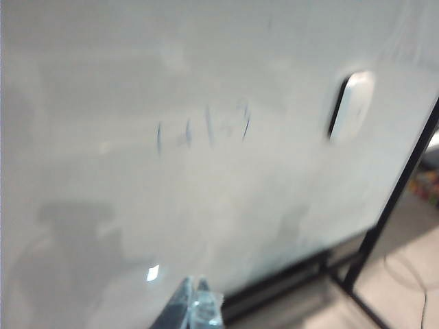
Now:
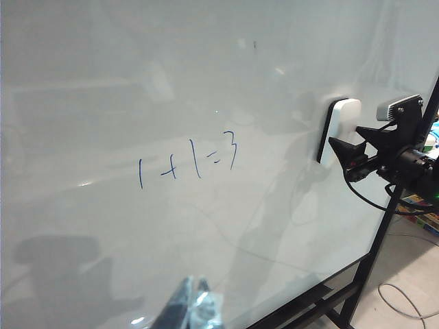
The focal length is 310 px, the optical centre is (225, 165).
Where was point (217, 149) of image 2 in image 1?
[229, 121]
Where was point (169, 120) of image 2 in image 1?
[183, 91]
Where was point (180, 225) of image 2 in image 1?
[192, 193]
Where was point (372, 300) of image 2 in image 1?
[376, 270]
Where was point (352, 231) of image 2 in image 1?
[360, 204]
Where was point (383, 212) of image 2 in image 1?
[394, 186]
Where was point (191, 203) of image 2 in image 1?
[203, 172]
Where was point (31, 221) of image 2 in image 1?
[53, 184]
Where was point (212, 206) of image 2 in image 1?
[224, 176]
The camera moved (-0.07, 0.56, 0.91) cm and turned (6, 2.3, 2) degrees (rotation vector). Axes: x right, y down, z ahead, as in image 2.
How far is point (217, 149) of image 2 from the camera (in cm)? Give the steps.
Same point in image 1: (229, 121)
Lens distortion: small
Corrected for the turn = (229, 121) rotated by (-6, -2.3, -2) degrees = (216, 154)
Disparity in y = 154 − 149 = 5 px, too small to triangulate
Depth ≈ 42.8 cm
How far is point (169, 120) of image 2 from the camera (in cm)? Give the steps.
Same point in image 1: (183, 91)
Lens distortion: small
Corrected for the turn = (183, 91) rotated by (-6, -2.3, -2) degrees = (169, 126)
Disparity in y = 126 − 120 = 6 px, too small to triangulate
Depth ≈ 36.8 cm
